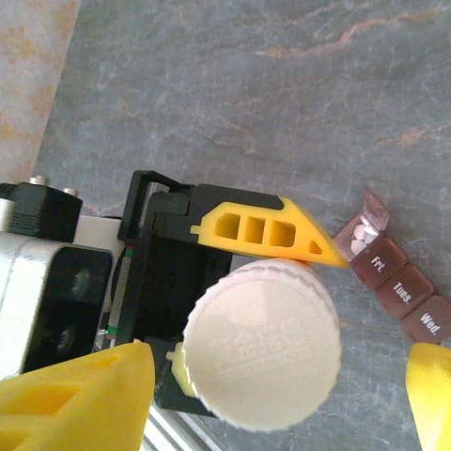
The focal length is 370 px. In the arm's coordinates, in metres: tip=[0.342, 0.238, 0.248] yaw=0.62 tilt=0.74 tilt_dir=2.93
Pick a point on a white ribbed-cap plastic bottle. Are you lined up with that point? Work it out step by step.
White ribbed-cap plastic bottle: at (261, 334)
Going straight down, the gripper lands at: (280, 360)
Offset right in the image ≈ -0.001 m
Offset up in the image ≈ 0.007 m
Image right, in the arm's axes = (cos(yaw), sin(yaw)) = (cos(0.62), sin(0.62)) = (0.814, 0.581)
Image up, in the arm's axes = (-sin(yaw), cos(yaw)) = (-0.581, 0.814)
Move = offset right × image right + offset up × image up = -0.001 × (0.814, 0.581) + 0.007 × (-0.581, 0.814) = (-0.005, 0.005) m
New position = tip + move = (0.342, 0.238) + (-0.005, 0.005) = (0.337, 0.243) m
Distance to move = √((-0.005)² + 0.005²) = 0.007 m
Lined up (within 0.02 m)? 0.007 < 0.02, so yes
